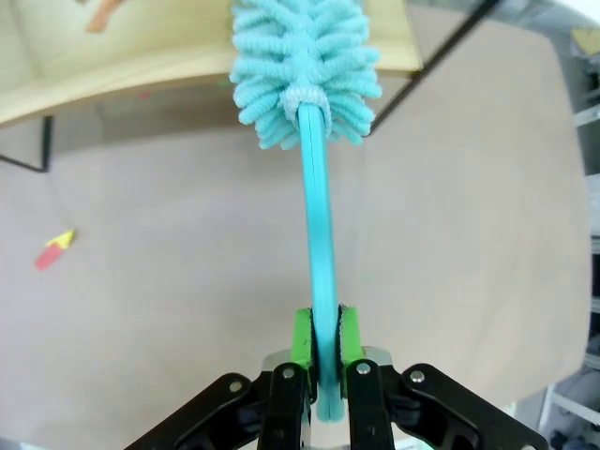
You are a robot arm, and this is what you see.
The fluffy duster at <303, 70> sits 14.3 cm from the camera.
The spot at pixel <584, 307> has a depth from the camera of 42.7 cm.
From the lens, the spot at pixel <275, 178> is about 37.0 cm away.
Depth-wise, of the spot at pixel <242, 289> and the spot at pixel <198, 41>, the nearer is the spot at pixel <198, 41>.
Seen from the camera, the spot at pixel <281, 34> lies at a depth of 14.7 cm.
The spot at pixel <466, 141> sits 40.0 cm from the camera.
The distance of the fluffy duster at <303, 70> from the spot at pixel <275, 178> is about 22.9 cm.
